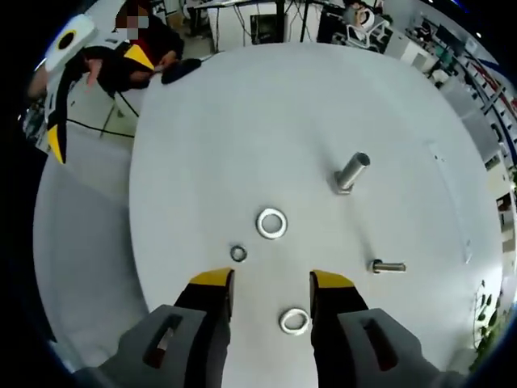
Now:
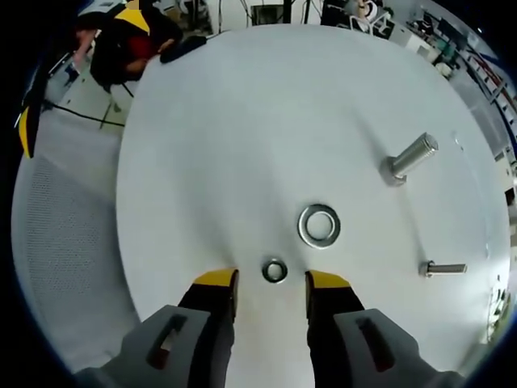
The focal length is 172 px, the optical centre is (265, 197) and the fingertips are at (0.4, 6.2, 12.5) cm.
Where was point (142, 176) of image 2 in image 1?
[150, 184]
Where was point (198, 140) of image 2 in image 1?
[191, 158]
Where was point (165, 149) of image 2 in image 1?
[167, 164]
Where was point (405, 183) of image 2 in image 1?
[351, 193]
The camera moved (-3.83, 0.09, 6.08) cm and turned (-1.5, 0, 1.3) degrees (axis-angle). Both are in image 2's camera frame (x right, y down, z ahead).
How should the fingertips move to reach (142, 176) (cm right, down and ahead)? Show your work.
Same point in image 1: (150, 184)
Lens distortion: too large to triangulate
Depth ≈ 15.4 cm
Right of the camera ≈ -13.6 cm
Down from the camera ≈ -2.4 cm
From the fingertips = (right, down, depth) − fingertips = (-13.6, -2.4, 15.4) − (0.4, 6.2, 12.5) = (-14.0, -8.6, 2.9) cm
Between the fingers? no
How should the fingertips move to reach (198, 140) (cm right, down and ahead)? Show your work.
Same point in image 1: (191, 158)
Lens distortion: too large to triangulate
Depth ≈ 16.3 cm
Right of the camera ≈ -7.0 cm
Down from the camera ≈ -6.0 cm
From the fingertips = (right, down, depth) − fingertips = (-7.0, -6.0, 16.3) − (0.4, 6.2, 12.5) = (-7.4, -12.2, 3.8) cm
Between the fingers? no
